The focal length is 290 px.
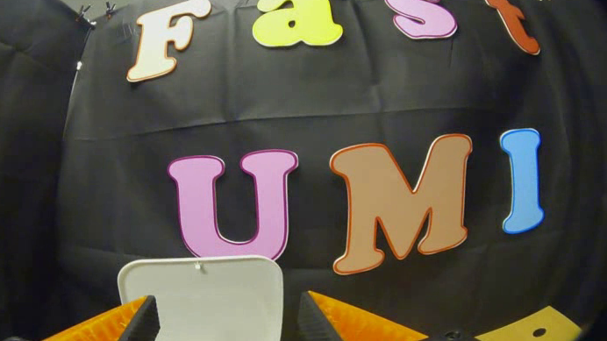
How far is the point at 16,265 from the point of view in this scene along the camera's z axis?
36.7cm

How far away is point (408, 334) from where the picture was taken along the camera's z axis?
0.097 m

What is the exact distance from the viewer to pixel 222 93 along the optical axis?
1.959ft

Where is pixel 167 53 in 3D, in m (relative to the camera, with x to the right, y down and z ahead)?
(-0.355, -0.370, 0.631)

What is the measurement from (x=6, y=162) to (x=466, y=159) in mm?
1076

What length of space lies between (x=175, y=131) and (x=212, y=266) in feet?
1.464

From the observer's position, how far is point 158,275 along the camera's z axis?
23.9 cm

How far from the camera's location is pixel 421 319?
21.66 inches

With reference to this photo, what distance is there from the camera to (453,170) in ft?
1.767

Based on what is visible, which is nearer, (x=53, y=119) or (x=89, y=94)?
(x=53, y=119)

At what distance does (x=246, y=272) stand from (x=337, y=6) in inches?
27.79

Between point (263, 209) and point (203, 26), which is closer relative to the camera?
point (263, 209)

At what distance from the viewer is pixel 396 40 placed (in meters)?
0.581

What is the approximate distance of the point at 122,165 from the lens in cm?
59.4

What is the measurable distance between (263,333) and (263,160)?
377 millimetres

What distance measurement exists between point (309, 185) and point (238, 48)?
41.4 cm

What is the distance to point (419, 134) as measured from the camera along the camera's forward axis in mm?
549

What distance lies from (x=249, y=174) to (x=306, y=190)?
0.124 m

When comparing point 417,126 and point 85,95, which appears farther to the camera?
point 85,95

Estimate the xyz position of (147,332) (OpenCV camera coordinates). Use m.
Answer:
(-0.074, 0.100, 0.106)

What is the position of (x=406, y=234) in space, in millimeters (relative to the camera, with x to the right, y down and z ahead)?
(224, 149, 545)
